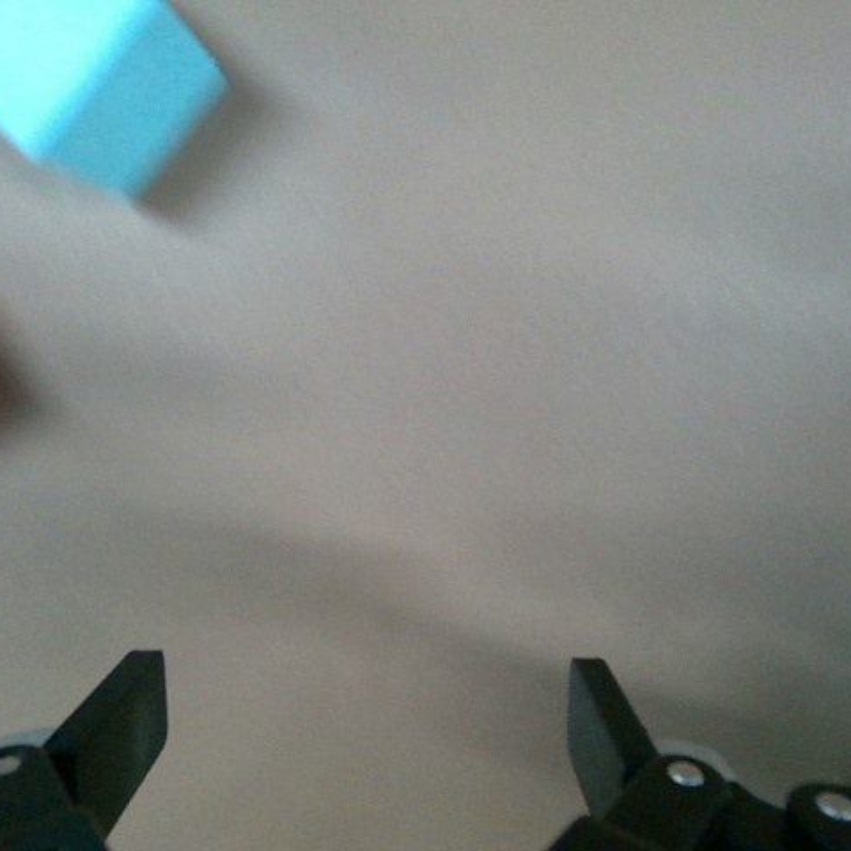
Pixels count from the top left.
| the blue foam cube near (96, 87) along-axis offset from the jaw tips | 5.4 centimetres |
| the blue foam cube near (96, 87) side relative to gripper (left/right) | Left |
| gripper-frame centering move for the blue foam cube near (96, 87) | Left 8.4 centimetres, up 16.2 centimetres |
